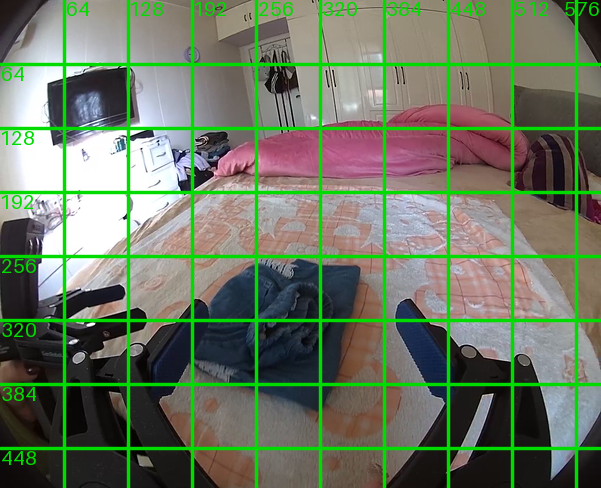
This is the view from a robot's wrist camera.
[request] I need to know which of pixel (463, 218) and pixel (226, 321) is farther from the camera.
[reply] Pixel (463, 218).
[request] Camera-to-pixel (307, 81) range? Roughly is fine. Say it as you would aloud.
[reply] Two hundred twenty-seven centimetres.
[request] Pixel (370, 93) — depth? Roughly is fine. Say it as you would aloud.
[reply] Two hundred fourteen centimetres.
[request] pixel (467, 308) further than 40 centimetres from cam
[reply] Nope.
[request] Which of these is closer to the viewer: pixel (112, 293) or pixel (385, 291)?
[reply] Pixel (112, 293).
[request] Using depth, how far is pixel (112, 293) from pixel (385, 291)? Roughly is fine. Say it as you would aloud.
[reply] Thirty-seven centimetres.
